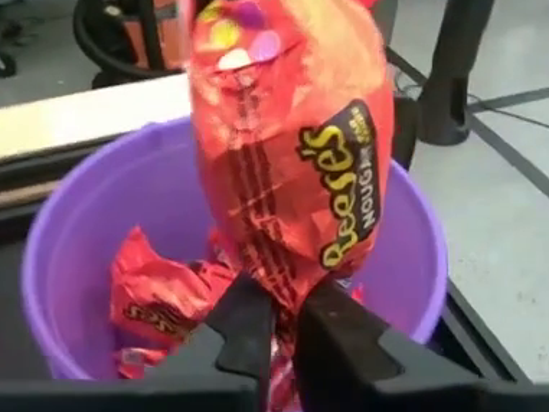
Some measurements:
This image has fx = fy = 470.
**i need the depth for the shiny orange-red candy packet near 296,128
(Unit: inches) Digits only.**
3.1

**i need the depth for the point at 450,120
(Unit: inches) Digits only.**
68.2

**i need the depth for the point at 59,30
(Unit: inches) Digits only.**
92.6

